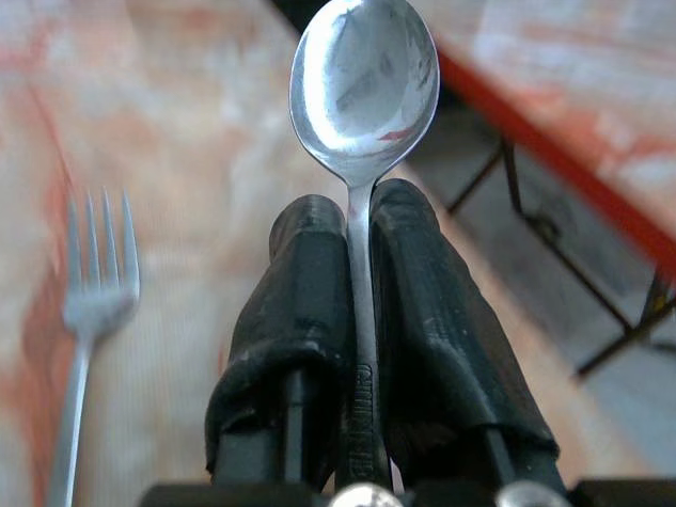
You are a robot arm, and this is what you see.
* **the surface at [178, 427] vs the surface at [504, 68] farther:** the surface at [504, 68]
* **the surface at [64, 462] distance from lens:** 10.1 cm
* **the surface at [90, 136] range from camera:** 19.5 cm
